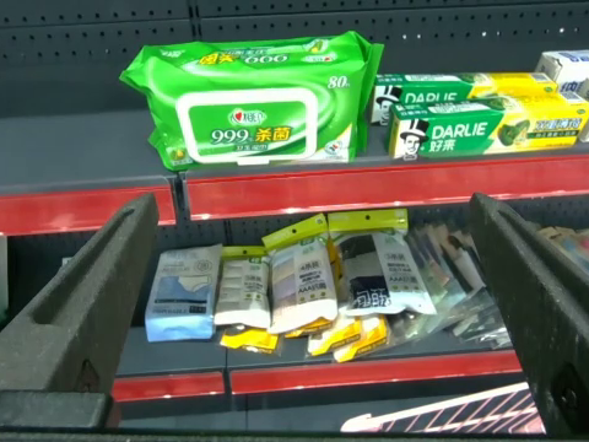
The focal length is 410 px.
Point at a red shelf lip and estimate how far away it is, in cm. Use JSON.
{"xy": [437, 183], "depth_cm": 40.5}
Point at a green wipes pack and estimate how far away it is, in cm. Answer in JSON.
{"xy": [258, 102], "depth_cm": 32.4}
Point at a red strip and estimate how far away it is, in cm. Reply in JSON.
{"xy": [55, 213], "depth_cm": 38.4}
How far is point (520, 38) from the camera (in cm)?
61.9
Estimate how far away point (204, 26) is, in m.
0.56
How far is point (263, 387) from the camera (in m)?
0.72
